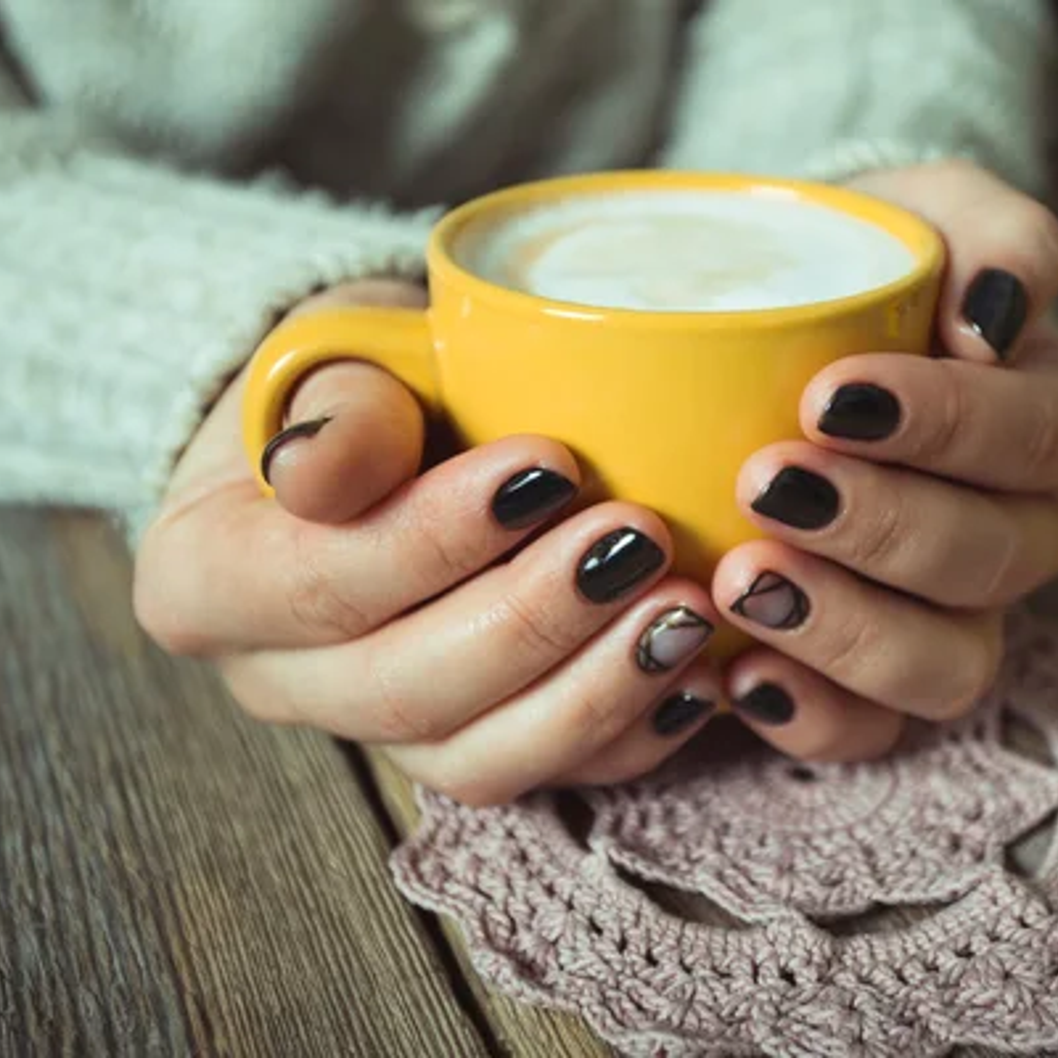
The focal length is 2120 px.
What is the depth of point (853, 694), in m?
0.419
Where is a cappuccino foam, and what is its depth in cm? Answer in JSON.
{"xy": [683, 249], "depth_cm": 40.5}
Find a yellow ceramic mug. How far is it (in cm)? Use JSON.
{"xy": [614, 363], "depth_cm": 36.1}
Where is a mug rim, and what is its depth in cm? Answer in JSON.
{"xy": [683, 181], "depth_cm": 42.8}
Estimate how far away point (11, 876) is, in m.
0.392
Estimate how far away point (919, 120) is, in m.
0.518
